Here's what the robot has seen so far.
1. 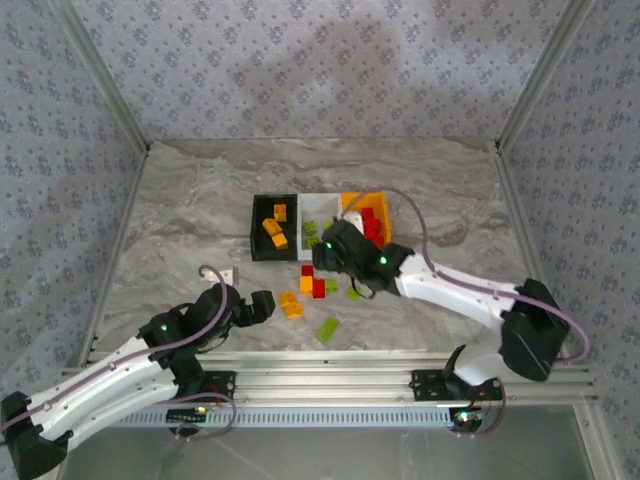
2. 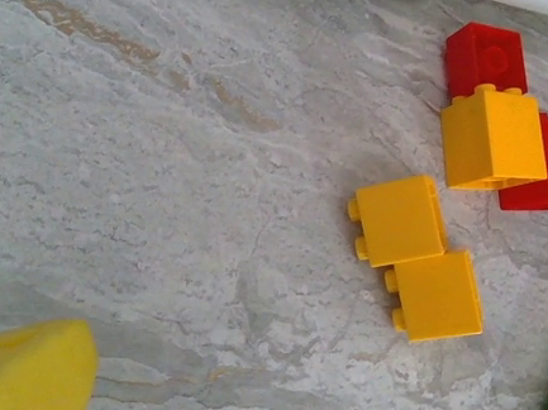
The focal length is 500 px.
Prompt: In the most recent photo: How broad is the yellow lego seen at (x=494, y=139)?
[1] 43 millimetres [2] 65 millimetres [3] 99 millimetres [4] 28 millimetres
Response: [1]

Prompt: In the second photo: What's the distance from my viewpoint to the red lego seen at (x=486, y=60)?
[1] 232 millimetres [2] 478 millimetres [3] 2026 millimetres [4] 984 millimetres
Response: [1]

